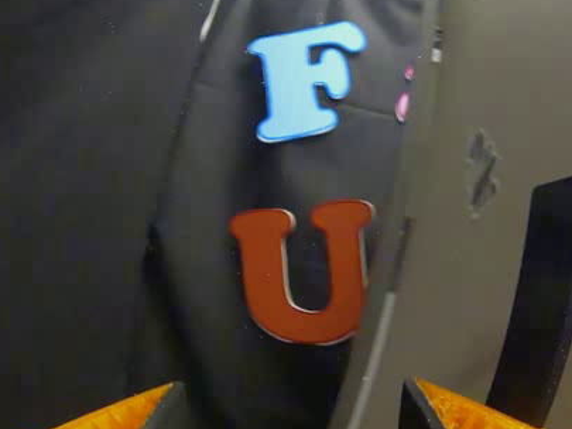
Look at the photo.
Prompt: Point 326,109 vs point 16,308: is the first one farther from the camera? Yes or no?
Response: Yes

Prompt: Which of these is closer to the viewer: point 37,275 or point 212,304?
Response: Point 37,275

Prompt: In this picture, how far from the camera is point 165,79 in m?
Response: 0.876 meters

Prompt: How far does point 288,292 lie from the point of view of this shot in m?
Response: 0.843 meters

